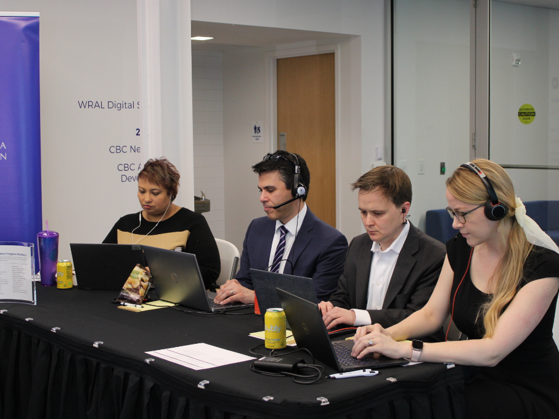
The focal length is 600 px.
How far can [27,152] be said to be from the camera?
3.68 m

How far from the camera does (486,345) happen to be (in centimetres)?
168

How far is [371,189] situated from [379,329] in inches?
23.1

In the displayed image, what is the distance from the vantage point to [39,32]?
4.01 metres

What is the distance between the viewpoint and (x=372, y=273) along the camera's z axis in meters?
2.25

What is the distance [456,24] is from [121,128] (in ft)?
8.73

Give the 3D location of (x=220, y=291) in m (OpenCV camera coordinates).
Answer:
(-0.23, 0.33, 2.40)

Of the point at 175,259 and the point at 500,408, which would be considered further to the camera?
the point at 175,259

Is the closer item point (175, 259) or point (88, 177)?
point (175, 259)

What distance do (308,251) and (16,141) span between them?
2.15m

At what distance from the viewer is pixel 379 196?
2152 millimetres

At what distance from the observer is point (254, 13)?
4857mm

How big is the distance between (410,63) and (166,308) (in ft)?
12.1

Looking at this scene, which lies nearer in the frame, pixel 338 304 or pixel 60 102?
pixel 338 304

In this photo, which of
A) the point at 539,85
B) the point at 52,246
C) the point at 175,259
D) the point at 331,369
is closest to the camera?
the point at 331,369

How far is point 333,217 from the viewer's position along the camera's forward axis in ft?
19.0

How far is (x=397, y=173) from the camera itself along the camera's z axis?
218 centimetres

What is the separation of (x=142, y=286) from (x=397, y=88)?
11.9 feet

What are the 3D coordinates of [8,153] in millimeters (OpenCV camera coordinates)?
(-1643, -339, 3648)

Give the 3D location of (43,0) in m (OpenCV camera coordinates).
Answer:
(-1.60, -1.41, 4.06)

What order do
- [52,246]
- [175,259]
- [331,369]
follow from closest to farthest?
1. [331,369]
2. [175,259]
3. [52,246]

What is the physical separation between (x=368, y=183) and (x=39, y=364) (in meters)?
1.34

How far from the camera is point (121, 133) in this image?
4309 millimetres
